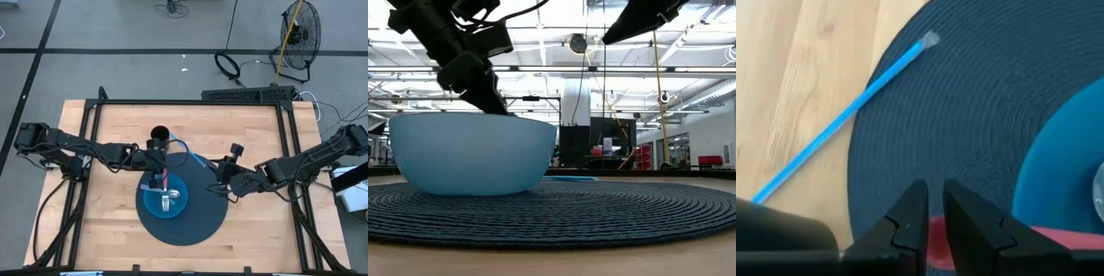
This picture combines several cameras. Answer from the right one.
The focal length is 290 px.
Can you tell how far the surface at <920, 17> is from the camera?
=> The surface at <920, 17> has a depth from the camera of 10.2 inches.
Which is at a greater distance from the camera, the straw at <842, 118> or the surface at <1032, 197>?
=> Ranking the straw at <842, 118> and the surface at <1032, 197> by depth, the farther comes out as the straw at <842, 118>.
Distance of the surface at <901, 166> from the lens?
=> In this image, the depth of the surface at <901, 166> is roughly 8.4 inches.
